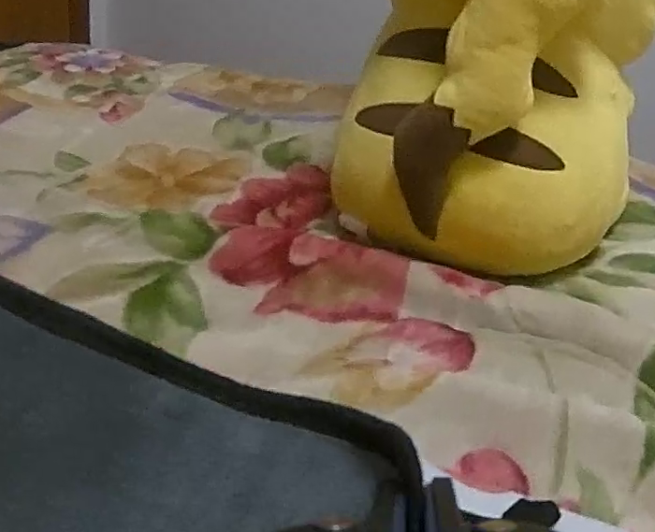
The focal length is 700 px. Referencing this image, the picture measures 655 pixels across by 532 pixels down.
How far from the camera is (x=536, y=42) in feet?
1.32

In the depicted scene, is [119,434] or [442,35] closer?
[119,434]

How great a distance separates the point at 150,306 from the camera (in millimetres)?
456

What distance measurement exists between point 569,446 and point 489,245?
167 millimetres

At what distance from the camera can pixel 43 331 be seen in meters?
0.20

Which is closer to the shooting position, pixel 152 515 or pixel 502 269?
pixel 152 515

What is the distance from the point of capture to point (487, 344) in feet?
1.43

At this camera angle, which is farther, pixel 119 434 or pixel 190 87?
pixel 190 87

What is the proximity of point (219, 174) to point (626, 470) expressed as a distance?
0.44m

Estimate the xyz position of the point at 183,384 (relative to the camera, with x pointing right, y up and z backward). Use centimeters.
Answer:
(-3.7, -3.0, -17.5)

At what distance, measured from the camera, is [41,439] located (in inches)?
7.33

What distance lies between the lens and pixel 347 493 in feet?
0.49

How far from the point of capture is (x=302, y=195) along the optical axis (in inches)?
23.34

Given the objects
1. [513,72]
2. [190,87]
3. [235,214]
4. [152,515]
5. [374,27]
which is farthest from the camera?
[374,27]

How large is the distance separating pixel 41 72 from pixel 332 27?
0.87 meters

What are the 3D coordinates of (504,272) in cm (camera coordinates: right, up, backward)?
(12.8, -0.4, -49.3)

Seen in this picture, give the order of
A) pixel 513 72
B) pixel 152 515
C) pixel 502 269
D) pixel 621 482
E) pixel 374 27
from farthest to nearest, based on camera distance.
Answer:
pixel 374 27 → pixel 502 269 → pixel 513 72 → pixel 621 482 → pixel 152 515

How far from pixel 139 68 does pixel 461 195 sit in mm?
556

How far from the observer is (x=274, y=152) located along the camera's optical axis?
26.41 inches

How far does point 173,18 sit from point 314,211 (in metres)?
1.33

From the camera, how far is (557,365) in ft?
1.37

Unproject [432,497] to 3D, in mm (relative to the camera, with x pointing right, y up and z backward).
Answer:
(18, -41, -118)

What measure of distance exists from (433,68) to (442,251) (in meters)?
0.13
